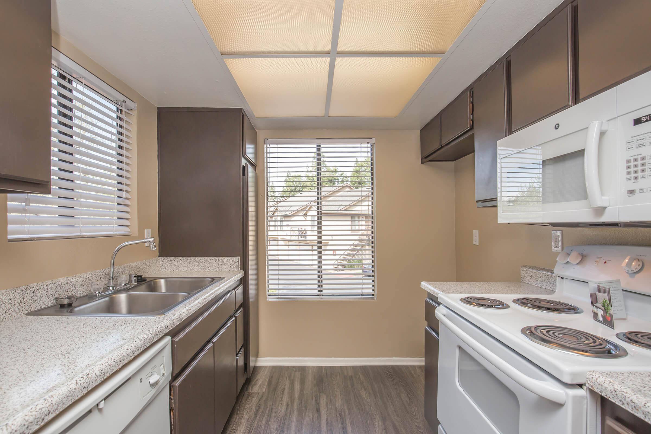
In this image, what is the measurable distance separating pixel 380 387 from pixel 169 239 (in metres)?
2.04

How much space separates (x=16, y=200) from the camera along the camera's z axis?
120cm

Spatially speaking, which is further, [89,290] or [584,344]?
[89,290]

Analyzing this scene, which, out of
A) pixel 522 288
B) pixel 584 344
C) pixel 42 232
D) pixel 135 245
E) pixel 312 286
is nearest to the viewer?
pixel 584 344

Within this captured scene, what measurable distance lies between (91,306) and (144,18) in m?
1.33

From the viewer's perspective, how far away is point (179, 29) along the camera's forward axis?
1320 mm

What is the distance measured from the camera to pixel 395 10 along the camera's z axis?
1286 mm

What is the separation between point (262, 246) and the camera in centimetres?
277

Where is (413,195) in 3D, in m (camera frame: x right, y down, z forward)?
(0.85, -0.21, 2.78)

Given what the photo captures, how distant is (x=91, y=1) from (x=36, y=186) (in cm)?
77

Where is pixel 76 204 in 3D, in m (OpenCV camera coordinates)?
(-1.29, -0.07, 1.48)

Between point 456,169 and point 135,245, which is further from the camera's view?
point 456,169

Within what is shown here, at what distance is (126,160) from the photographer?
189 centimetres

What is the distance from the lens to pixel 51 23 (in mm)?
1231

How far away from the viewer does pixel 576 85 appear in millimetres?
1105

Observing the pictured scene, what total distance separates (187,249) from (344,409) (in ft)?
5.41

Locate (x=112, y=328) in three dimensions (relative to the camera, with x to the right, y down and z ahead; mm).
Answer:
(-757, 397, 1017)

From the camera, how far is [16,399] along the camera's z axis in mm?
607

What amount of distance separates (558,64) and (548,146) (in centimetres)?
36

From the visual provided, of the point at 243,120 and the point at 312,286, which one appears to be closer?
the point at 243,120

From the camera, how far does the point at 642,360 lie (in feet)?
2.48

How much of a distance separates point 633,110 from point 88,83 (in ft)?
7.71

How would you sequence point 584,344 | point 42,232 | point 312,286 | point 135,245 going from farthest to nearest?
point 312,286
point 135,245
point 42,232
point 584,344
